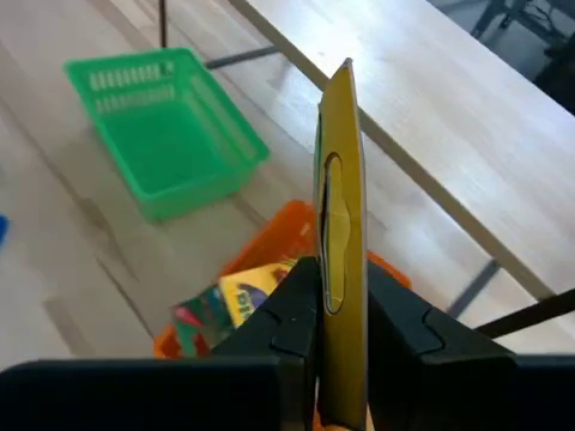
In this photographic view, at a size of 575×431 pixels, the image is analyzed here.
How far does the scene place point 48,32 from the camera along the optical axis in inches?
16.60

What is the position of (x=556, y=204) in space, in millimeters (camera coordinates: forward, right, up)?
(245, 176, 7)

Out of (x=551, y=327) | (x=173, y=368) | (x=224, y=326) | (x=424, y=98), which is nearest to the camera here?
(x=173, y=368)

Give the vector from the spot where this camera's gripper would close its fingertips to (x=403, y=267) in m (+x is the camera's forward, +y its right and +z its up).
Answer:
(0.260, 0.095, -0.032)

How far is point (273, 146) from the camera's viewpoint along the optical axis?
16.25 inches

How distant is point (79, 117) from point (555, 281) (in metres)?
0.396

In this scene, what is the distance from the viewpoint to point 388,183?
1.401 feet

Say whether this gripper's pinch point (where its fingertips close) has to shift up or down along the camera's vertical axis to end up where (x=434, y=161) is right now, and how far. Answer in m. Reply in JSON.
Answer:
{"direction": "up", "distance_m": 0.052}

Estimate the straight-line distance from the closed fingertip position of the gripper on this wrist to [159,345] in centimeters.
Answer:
15.3

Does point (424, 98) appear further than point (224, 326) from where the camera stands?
Yes

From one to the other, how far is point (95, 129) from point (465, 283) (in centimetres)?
38.2

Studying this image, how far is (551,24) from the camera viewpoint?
2237 millimetres

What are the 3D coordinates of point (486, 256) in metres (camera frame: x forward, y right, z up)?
(0.405, 0.213, -0.044)

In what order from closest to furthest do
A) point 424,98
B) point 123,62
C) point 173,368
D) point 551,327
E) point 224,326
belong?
point 173,368, point 224,326, point 424,98, point 123,62, point 551,327

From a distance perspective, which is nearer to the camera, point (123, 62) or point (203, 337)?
point (203, 337)

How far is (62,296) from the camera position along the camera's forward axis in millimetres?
278

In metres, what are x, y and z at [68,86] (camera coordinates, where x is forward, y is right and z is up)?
(0.386, -0.212, 0.125)

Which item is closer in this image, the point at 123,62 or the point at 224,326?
the point at 224,326

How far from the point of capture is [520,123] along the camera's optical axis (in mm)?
291

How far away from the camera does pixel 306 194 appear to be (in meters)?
0.388

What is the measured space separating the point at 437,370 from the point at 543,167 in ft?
0.898

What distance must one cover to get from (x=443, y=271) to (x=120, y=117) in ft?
1.133

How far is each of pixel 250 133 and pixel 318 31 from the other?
0.319ft

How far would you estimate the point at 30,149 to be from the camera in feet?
1.104

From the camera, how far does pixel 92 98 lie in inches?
13.83

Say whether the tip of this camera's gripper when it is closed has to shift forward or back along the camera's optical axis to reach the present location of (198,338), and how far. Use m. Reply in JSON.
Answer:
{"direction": "forward", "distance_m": 0.119}

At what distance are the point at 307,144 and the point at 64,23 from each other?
11.81 inches
